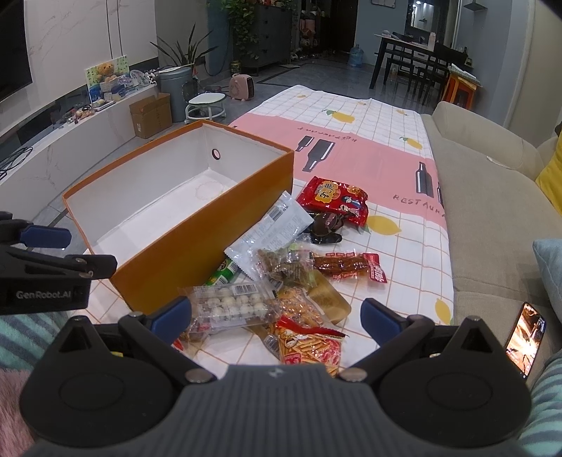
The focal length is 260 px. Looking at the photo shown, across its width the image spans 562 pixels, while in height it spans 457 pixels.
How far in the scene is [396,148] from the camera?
2.109 feet

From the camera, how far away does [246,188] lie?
0.313 metres

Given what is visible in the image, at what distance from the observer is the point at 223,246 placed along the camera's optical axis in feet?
1.082

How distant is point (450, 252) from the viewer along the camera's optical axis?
0.403 m

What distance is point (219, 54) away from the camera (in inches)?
93.30

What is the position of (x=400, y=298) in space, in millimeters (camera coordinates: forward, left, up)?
(327, -168, -84)

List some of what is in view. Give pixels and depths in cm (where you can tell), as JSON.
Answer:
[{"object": "lit phone", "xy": [527, 341]}, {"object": "beige sofa", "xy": [492, 197], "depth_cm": 52.3}, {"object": "red-orange strip packet", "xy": [309, 345], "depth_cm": 24.0}, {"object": "tablecloth", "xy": [369, 141], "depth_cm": 65.8}, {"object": "white wrapper", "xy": [278, 229], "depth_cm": 36.8}, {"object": "red bag", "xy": [334, 199], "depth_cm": 43.2}]

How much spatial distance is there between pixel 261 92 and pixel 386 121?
1786 mm

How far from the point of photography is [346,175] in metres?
0.527

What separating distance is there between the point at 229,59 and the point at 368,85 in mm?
1765

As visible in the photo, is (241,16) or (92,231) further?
(241,16)

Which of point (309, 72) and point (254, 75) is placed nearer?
point (254, 75)

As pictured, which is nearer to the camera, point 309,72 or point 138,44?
point 138,44

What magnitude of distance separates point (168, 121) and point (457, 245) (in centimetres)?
180.8

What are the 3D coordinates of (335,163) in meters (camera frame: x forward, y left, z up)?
(0.558, -0.128, 0.163)

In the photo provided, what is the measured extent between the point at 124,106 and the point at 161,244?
5.438ft

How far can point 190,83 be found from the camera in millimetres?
1562

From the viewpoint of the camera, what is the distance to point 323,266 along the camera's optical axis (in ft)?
1.139
